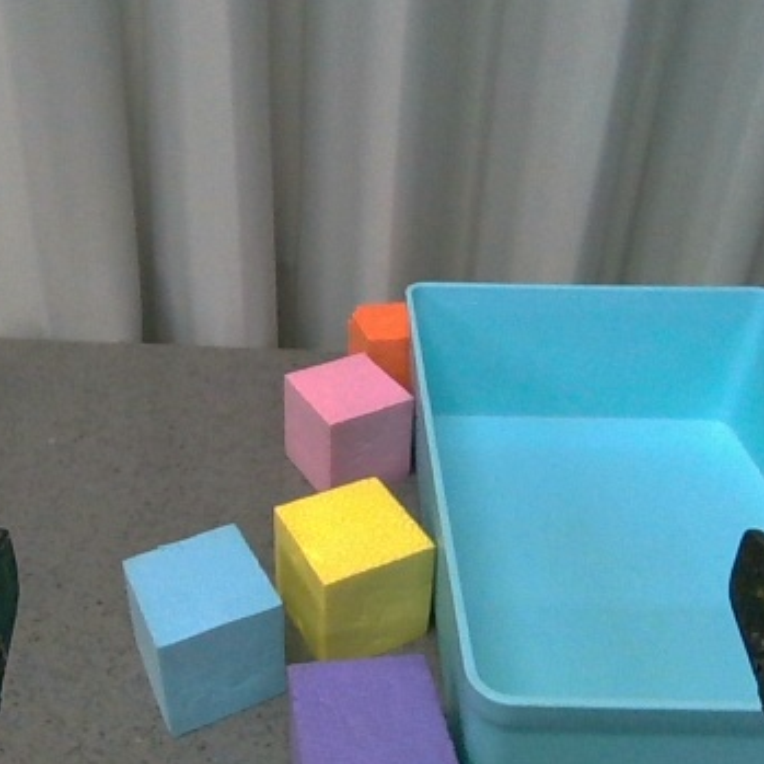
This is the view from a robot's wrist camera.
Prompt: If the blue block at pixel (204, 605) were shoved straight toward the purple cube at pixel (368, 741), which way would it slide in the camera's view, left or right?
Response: right

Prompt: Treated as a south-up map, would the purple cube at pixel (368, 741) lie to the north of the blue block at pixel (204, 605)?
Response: yes

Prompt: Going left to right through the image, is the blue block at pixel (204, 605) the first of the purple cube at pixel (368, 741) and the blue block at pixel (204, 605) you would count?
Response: yes

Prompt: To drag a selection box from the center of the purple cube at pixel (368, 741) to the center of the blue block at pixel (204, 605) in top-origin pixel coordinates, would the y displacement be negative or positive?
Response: negative

